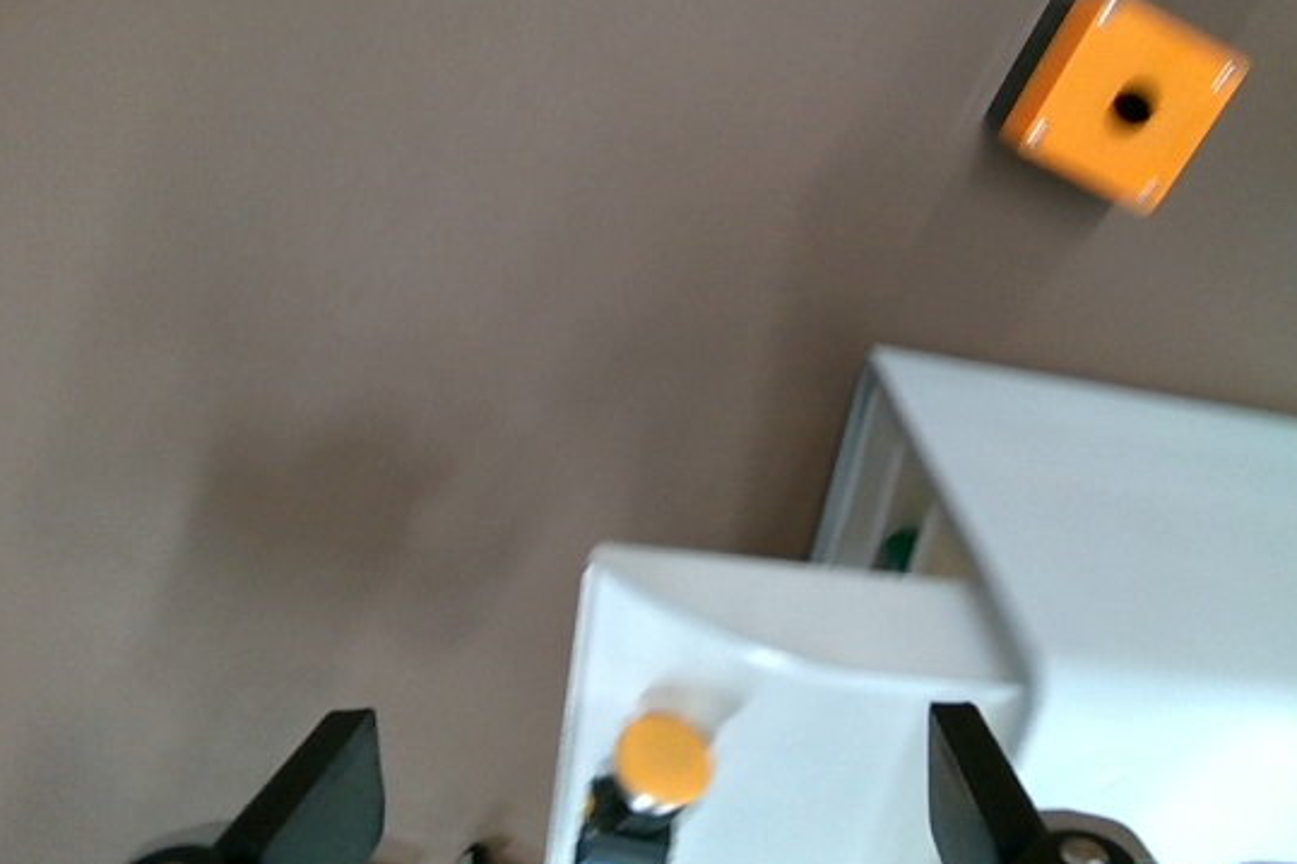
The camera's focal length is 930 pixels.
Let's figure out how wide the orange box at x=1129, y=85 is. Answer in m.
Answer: 0.084 metres
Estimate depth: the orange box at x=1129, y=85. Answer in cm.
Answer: 42.9 centimetres
